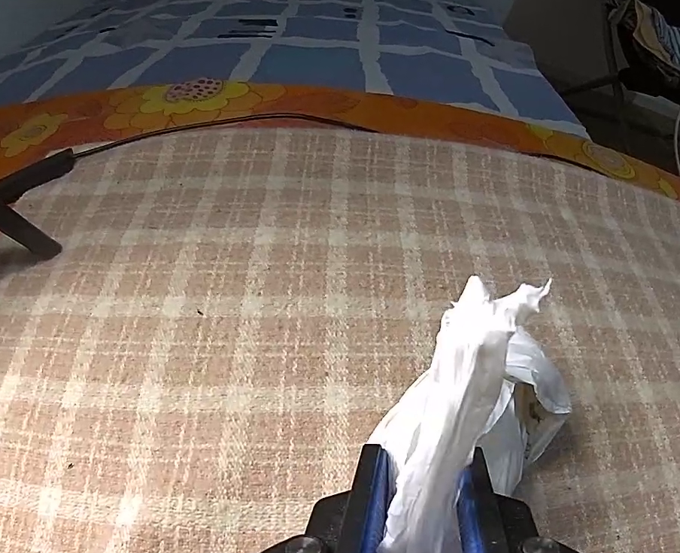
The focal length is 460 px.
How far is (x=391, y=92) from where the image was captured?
18.67 inches

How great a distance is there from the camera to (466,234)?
0.868 feet

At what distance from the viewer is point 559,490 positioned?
159 millimetres

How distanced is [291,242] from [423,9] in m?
0.820

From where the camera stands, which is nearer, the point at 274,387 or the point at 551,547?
the point at 551,547

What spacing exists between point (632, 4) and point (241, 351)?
1.136 m

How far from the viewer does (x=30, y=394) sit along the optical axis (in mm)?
172

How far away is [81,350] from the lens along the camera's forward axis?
0.191 meters

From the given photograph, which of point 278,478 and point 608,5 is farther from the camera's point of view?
point 608,5

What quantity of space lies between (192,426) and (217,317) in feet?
0.180

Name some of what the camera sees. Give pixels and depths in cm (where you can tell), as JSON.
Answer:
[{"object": "white plastic bag", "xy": [461, 386]}, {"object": "plaid blanket", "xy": [190, 335], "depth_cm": 20.1}]

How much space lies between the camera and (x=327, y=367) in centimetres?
19.4

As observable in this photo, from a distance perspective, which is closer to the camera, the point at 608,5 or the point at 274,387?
the point at 274,387

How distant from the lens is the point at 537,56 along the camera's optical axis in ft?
4.940

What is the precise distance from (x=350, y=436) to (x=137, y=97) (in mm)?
378

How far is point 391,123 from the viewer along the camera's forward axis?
367mm

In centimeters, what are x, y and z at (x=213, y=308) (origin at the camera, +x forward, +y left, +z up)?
(21.2, 5.9, -1.4)

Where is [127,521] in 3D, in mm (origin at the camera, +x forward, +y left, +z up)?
(140, 82, -85)
